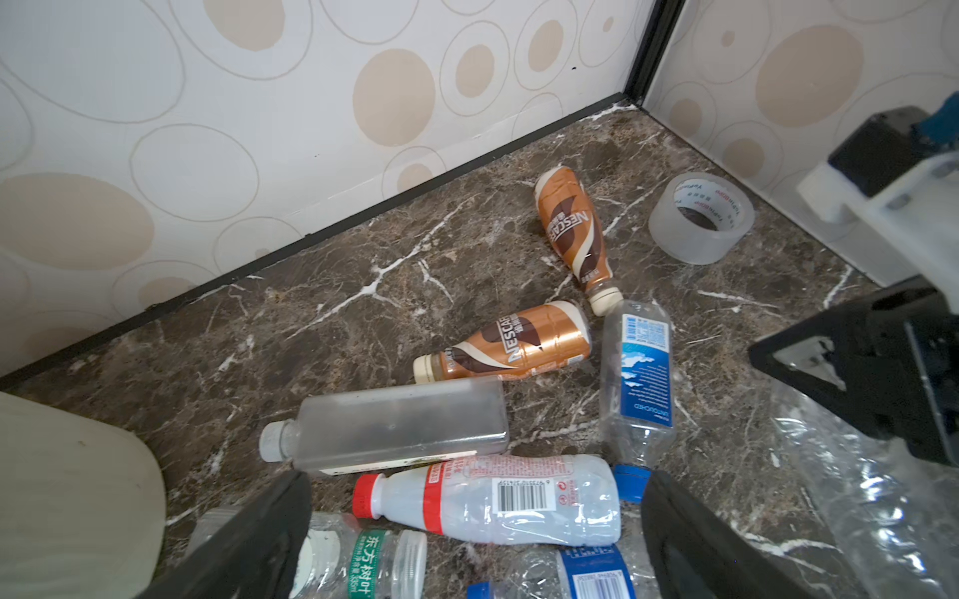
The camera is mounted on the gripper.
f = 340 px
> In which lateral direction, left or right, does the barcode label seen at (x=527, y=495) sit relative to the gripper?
Right
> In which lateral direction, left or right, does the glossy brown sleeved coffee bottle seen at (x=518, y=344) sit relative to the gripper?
Right
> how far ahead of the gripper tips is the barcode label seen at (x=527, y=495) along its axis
3.8 inches
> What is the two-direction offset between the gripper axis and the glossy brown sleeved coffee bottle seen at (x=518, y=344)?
1.6 inches to the right and 3.1 inches down
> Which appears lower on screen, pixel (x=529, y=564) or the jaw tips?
Pixel (x=529, y=564)
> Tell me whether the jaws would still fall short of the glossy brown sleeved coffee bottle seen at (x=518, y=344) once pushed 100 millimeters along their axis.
Yes
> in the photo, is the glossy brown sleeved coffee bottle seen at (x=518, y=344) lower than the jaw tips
No
